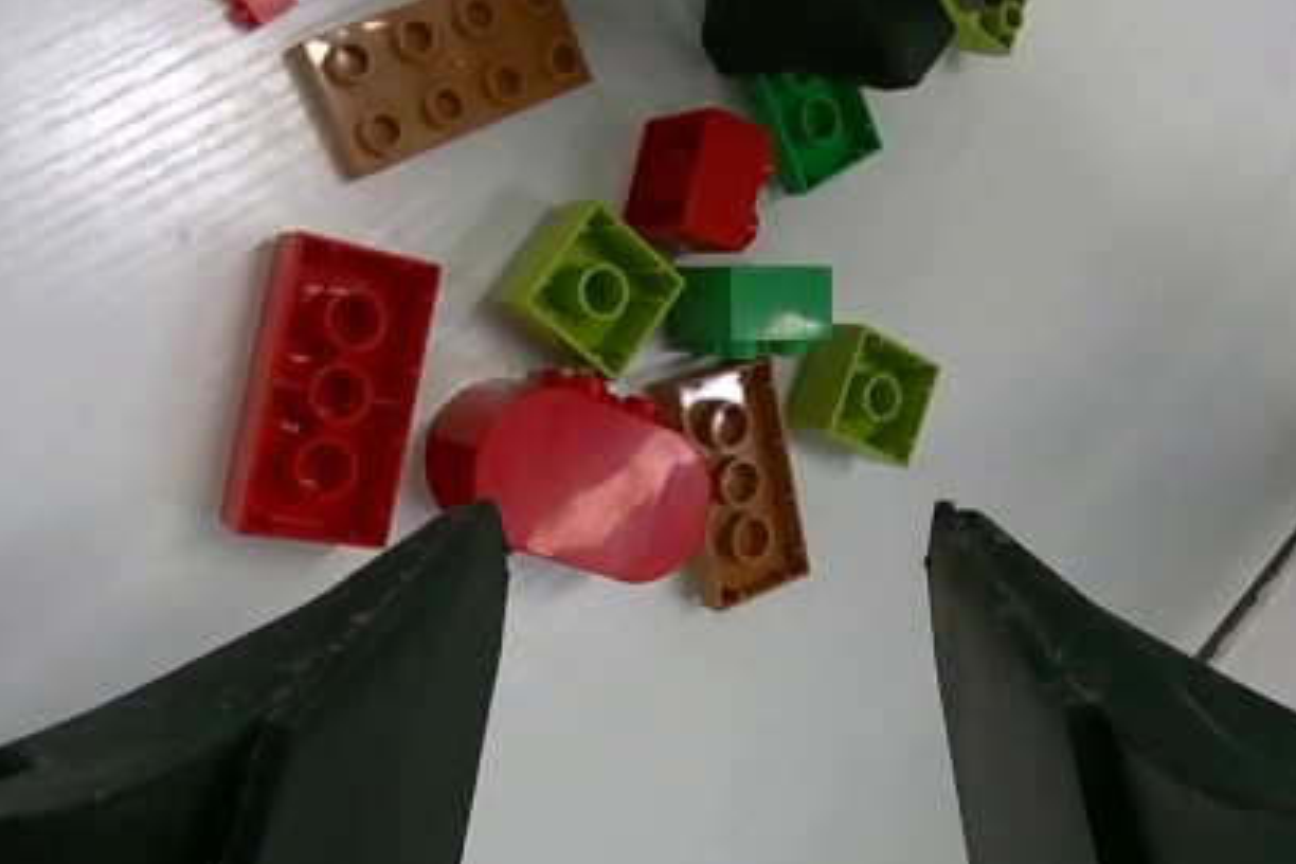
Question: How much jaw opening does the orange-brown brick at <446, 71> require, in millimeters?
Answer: 31

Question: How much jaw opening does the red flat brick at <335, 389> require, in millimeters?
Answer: 36

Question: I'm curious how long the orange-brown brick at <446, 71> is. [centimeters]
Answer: 6.5

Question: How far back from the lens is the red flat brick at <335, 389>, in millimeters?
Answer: 267

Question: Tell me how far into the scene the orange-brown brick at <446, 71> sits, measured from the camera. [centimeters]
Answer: 28.4

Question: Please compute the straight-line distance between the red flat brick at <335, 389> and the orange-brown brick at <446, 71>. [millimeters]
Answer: 77

